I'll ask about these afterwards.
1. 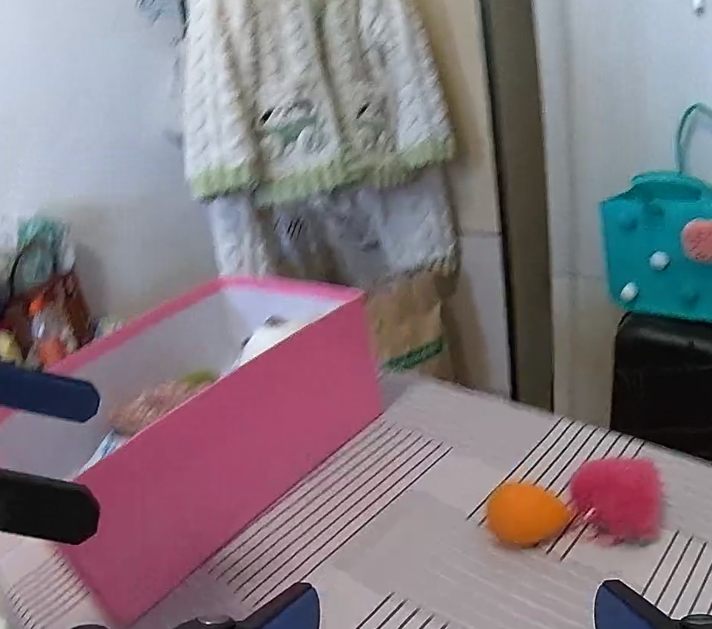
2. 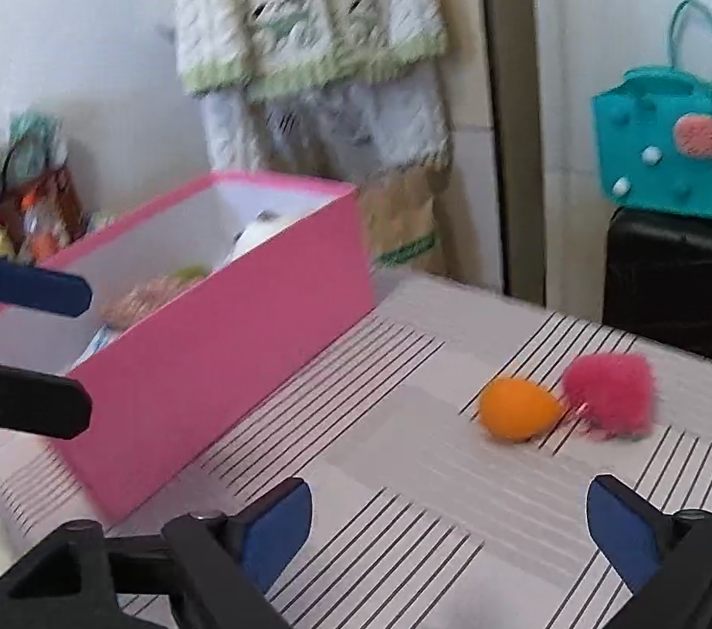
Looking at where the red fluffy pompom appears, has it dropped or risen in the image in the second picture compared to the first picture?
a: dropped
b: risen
b
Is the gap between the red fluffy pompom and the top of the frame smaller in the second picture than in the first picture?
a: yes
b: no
a
